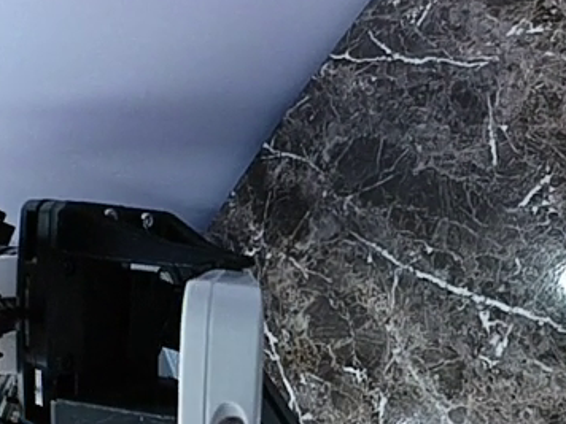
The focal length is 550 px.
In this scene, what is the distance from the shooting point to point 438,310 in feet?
1.506

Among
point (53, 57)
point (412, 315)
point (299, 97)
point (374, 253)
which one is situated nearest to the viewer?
point (412, 315)

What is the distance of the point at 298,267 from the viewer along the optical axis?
2.040 ft

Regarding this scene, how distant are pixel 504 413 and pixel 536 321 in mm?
77

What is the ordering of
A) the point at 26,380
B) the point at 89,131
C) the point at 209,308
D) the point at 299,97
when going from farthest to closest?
the point at 299,97 > the point at 89,131 > the point at 26,380 > the point at 209,308

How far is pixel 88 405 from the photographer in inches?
7.71

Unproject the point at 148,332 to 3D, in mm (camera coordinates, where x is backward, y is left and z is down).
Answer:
(-243, 63, 55)

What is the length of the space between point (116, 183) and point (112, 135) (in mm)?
71

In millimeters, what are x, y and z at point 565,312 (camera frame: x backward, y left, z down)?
(-371, -215, 74)

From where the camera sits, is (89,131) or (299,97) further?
(299,97)

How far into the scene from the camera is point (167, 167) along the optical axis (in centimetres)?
79.0

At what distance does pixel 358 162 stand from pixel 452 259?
19.1 cm

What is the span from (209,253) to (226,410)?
0.079 m

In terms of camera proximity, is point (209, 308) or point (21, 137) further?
point (21, 137)

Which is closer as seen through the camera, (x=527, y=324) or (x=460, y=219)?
(x=527, y=324)

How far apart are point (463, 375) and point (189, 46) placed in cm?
55.4

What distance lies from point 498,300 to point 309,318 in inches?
8.62

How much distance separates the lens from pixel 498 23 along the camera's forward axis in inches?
21.66

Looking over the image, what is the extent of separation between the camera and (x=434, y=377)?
0.433 m

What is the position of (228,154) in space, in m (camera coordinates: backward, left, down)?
(-0.821, 0.083, -0.087)

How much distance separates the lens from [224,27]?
73.6 centimetres

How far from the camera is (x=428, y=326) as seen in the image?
18.13 inches

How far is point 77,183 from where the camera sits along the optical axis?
29.06 inches
